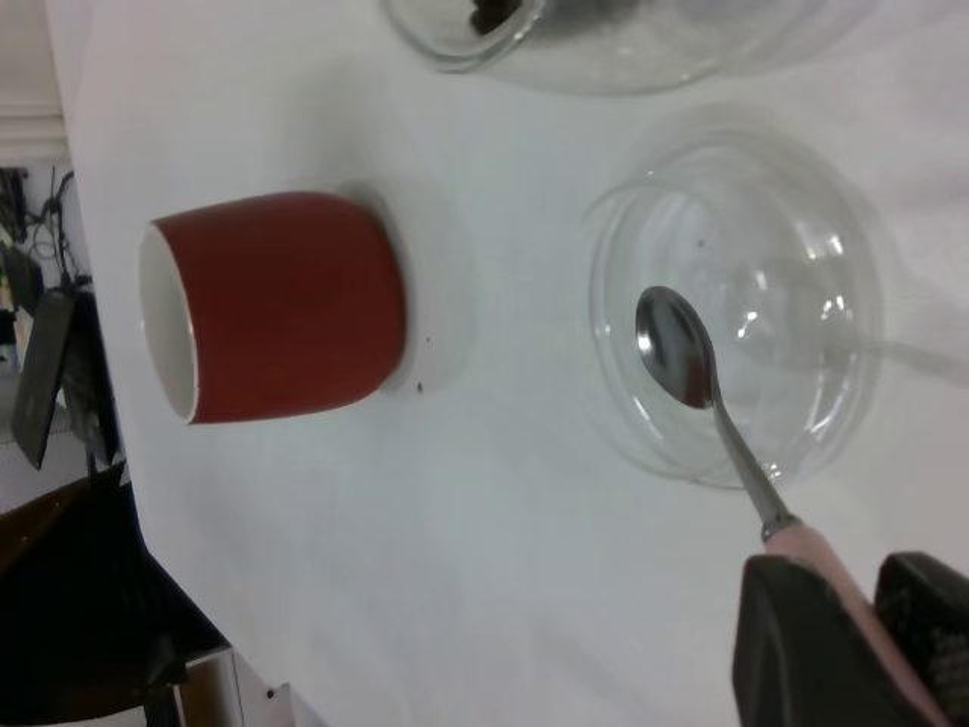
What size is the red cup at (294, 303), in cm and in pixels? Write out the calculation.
Actual size ≈ 10.8 cm
Opposite edges: (144, 327), (401, 286)
Size in the image = √((401 - 144)² + (327 - 286)²) = 260 px
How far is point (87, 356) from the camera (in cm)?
132.0
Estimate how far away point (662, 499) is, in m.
0.273
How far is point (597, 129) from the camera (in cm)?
26.4
